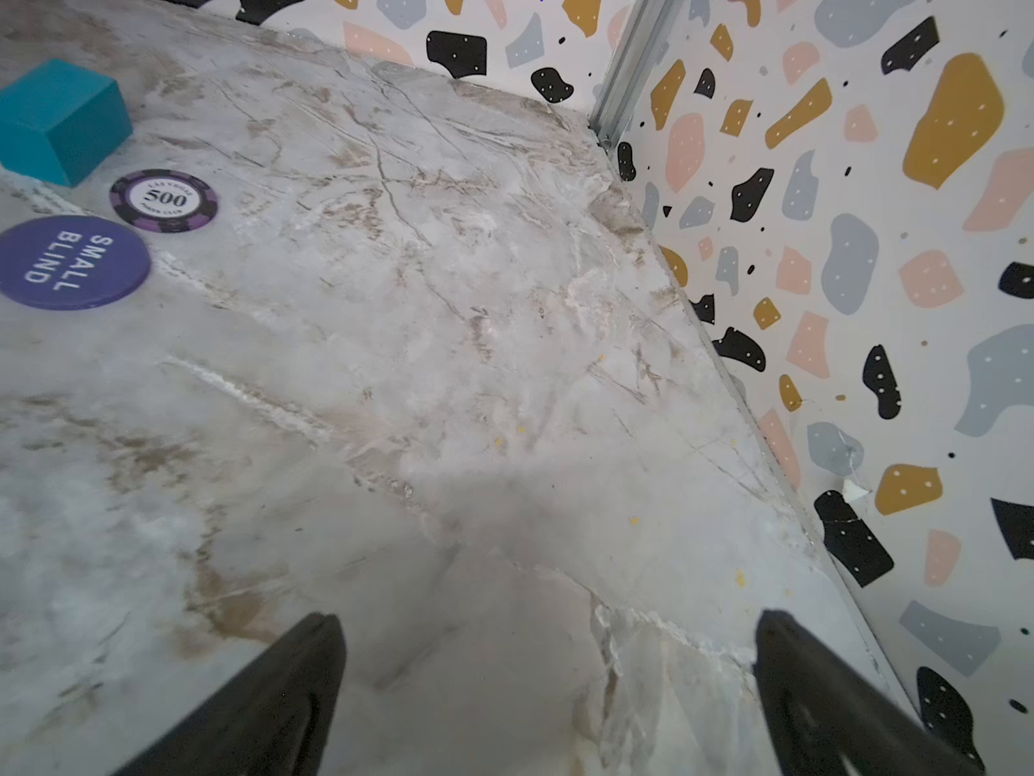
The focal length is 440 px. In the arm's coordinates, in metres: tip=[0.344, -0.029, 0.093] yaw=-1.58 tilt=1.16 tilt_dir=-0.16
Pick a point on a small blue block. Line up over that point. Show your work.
Small blue block: at (56, 122)
Going straight down, the gripper lands at: (476, 681)
Gap right in the image: about -0.209 m
Gap up in the image: about 0.173 m
Image right, in the arm's axes = (cos(yaw), sin(yaw)) = (cos(-1.58), sin(-1.58)) = (-0.009, -1.000)
Image up, in the arm's axes = (-sin(yaw), cos(yaw)) = (1.000, -0.009)
Move = gap right * image right + gap up * image up = -0.209 * (-0.009, -1.000) + 0.173 * (1.000, -0.009) = (0.175, 0.207) m
New position = tip + move = (0.344, -0.029) + (0.175, 0.207) = (0.519, 0.178) m
Distance to move = sqrt(0.175^2 + 0.207^2) = 0.271 m
Lined up before the move (within 0.02 m)? 0.271 >= 0.02, so no
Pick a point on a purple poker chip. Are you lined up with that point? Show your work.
Purple poker chip: at (61, 262)
Going straight down, the gripper lands at: (476, 681)
Gap right in the image: about -0.187 m
Gap up in the image: about 0.123 m
Image right, in the arm's axes = (cos(yaw), sin(yaw)) = (cos(-1.58), sin(-1.58)) = (-0.009, -1.000)
Image up, in the arm's axes = (-sin(yaw), cos(yaw)) = (1.000, -0.009)
Move = gap right * image right + gap up * image up = -0.187 * (-0.009, -1.000) + 0.123 * (1.000, -0.009) = (0.125, 0.186) m
New position = tip + move = (0.344, -0.029) + (0.125, 0.186) = (0.469, 0.157) m
Distance to move = sqrt(0.125^2 + 0.186^2) = 0.224 m
Lined up (within 0.02 m)? 0.224 >= 0.02, so no
